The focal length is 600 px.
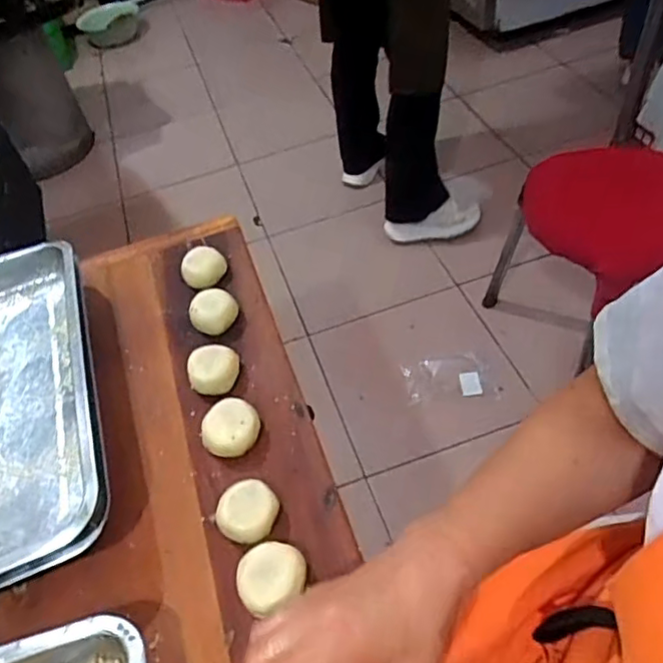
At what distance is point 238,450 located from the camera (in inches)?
21.53

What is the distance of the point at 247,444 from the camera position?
548mm

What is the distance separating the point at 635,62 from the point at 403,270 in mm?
774

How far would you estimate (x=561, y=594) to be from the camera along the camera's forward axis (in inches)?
18.36

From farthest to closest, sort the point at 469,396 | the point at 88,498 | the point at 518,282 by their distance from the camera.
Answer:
the point at 518,282 → the point at 469,396 → the point at 88,498

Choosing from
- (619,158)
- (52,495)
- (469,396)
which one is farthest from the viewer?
(469,396)

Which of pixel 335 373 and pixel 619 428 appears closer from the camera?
pixel 619 428

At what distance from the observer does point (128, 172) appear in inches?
89.78

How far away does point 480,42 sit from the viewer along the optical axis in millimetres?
1980

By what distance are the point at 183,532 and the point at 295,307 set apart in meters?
1.12

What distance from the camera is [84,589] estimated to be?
500 millimetres

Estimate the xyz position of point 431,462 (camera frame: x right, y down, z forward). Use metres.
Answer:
(0.202, 0.266, 1.236)

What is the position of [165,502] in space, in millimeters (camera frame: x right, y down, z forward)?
(-151, 155, 543)

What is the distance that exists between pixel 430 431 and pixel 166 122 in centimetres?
159.7

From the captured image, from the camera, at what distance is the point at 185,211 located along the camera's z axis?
1848 millimetres

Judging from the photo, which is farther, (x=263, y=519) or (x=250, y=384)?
(x=250, y=384)

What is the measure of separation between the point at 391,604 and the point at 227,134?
2209mm

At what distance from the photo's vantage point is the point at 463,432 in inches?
49.25

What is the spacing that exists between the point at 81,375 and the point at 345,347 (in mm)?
936

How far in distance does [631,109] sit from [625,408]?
154.4cm

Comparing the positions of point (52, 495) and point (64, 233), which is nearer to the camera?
point (52, 495)

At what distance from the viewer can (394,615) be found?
14.08 inches

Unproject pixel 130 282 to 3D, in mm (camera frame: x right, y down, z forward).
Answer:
(-247, -60, 723)
